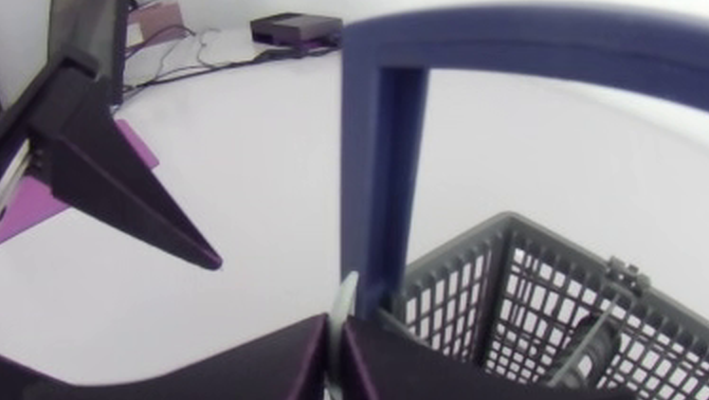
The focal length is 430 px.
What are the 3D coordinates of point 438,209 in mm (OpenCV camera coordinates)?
(75, 8, 378)

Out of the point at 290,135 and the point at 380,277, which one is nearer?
the point at 380,277

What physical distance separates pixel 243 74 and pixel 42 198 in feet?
1.47

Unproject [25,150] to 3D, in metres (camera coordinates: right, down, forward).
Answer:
(-0.113, -0.018, 0.117)

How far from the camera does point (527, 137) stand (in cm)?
48.5

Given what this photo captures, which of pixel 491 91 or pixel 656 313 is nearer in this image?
pixel 656 313

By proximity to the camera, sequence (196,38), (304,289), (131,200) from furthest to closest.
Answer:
(196,38), (304,289), (131,200)

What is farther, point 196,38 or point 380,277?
point 196,38

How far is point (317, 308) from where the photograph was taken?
29.0 cm

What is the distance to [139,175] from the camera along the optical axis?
13.5 cm

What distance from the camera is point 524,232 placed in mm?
160

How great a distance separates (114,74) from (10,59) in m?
3.78

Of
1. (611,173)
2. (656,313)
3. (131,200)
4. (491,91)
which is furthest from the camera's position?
(491,91)

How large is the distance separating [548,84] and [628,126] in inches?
6.81

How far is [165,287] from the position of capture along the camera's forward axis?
0.31 metres

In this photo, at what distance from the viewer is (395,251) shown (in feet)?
0.38

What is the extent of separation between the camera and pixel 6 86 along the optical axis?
3.03 m

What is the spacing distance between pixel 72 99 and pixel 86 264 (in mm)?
283

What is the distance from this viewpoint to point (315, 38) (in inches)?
34.84

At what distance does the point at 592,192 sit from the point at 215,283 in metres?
0.36

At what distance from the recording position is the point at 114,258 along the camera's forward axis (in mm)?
346

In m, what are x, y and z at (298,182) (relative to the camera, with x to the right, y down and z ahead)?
(-0.056, -0.017, 0.430)

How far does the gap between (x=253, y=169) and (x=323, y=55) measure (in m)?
0.46
